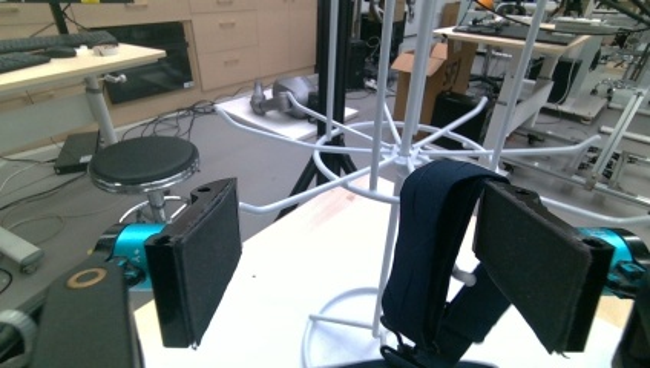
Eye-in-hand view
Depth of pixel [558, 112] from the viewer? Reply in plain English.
In camera coordinates, pixel [558, 112] has a depth of 9 feet.
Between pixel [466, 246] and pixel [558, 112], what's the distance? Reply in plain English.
Between pixel [466, 246] and pixel [558, 112], the distance is 10 feet.
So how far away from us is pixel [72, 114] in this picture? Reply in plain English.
Pixel [72, 114] lies at roughly 5 feet from the camera.
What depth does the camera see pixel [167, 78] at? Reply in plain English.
The distance between the lens and pixel [167, 78] is 8 feet.
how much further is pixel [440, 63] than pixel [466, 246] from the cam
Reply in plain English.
Behind pixel [466, 246], at a greater camera distance, sits pixel [440, 63], by 5 feet.
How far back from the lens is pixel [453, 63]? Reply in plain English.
The camera is separated from pixel [453, 63] by 7 feet.
